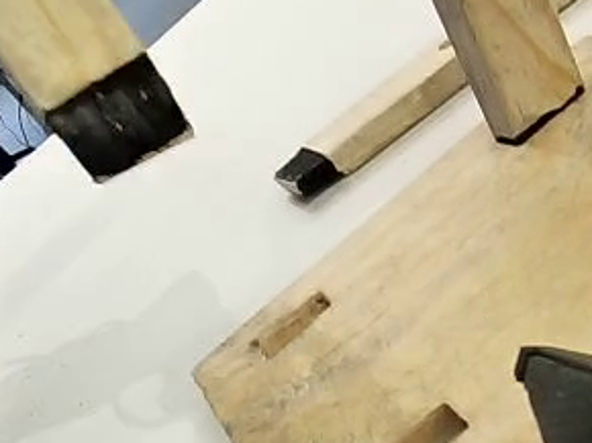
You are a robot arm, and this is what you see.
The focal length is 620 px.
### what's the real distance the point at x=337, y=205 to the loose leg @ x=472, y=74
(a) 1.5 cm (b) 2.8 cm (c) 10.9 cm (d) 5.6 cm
(c) 10.9 cm

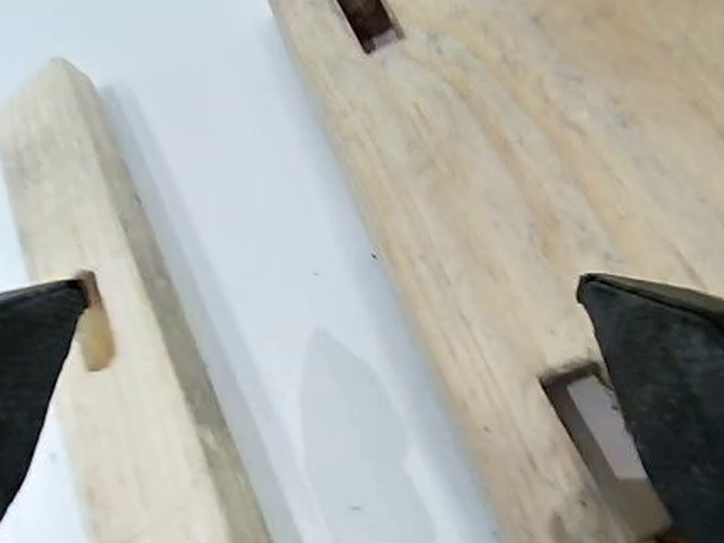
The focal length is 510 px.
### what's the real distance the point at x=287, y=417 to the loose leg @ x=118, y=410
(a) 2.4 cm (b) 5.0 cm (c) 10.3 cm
(b) 5.0 cm

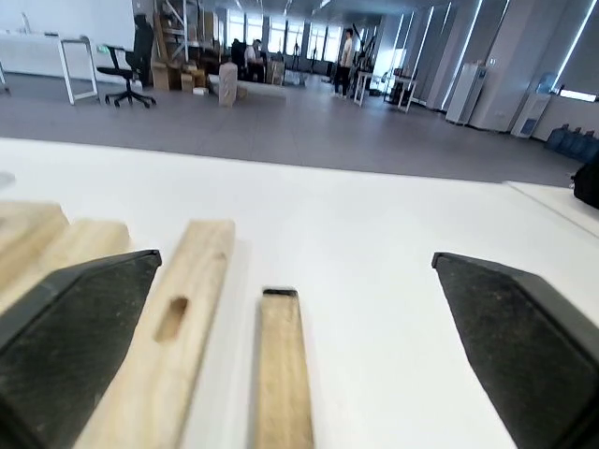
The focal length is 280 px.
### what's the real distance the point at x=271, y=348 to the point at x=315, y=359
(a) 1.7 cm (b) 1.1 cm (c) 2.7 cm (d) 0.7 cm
(c) 2.7 cm

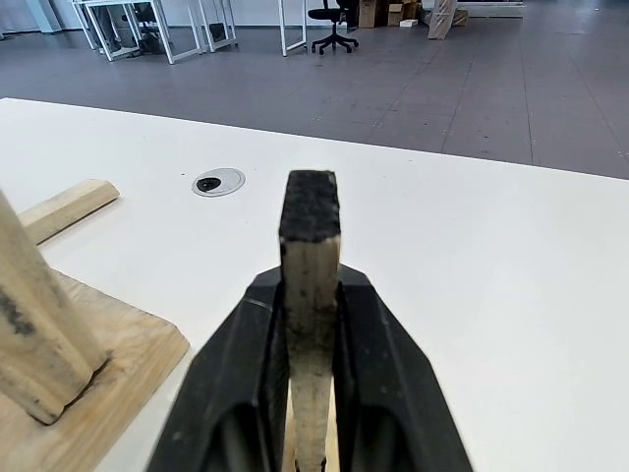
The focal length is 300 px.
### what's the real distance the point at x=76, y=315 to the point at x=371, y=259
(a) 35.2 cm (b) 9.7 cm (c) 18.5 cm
(c) 18.5 cm

